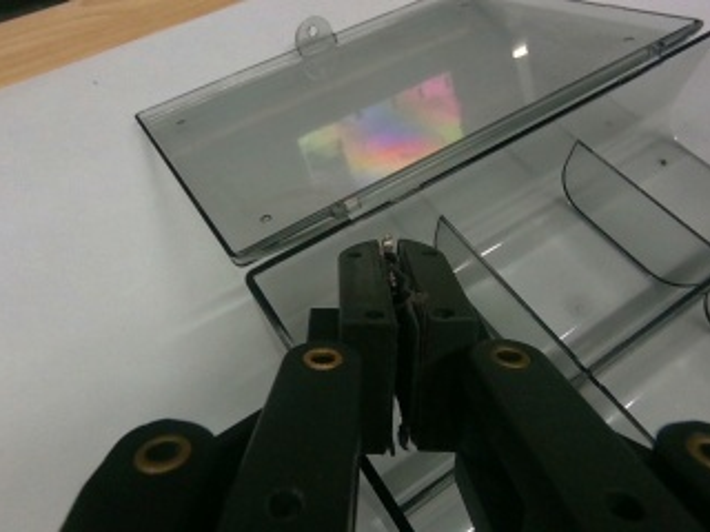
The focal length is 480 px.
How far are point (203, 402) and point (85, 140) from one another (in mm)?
131

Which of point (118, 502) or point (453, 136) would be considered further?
point (453, 136)

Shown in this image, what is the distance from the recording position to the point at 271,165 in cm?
19.3

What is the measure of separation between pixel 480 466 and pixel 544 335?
9.3 centimetres

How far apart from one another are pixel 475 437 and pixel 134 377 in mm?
115

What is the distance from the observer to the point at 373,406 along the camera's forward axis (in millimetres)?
77

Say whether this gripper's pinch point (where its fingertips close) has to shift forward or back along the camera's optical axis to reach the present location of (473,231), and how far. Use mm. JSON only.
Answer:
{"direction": "forward", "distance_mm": 61}

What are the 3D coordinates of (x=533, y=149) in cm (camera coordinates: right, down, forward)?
(7.1, -4.6, 19.4)

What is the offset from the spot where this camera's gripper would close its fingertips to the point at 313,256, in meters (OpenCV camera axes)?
(-0.017, -0.010, 0.008)

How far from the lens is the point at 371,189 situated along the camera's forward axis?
128mm

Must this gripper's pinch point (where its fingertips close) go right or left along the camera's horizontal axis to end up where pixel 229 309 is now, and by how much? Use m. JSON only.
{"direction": "left", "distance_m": 0.048}

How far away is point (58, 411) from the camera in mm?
141

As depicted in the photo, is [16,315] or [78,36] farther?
[78,36]

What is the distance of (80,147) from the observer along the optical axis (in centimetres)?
20.0

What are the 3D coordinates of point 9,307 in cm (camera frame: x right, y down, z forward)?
(-11.7, 1.4, 15.9)

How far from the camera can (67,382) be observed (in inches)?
5.74

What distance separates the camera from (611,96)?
0.166 meters

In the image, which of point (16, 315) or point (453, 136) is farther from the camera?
point (453, 136)

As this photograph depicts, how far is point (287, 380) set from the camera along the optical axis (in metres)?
0.066

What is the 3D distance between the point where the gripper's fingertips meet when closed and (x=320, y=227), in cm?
2.4

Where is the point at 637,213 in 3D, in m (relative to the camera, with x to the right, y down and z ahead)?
(0.104, -0.019, 0.179)

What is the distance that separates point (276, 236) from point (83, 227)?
9.9cm

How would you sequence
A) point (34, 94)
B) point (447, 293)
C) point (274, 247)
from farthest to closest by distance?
point (34, 94) → point (274, 247) → point (447, 293)

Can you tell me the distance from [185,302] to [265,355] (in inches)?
1.35

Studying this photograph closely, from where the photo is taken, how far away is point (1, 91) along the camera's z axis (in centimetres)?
21.9

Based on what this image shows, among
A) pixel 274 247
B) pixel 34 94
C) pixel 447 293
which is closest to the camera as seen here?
pixel 447 293

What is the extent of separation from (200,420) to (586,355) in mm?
119
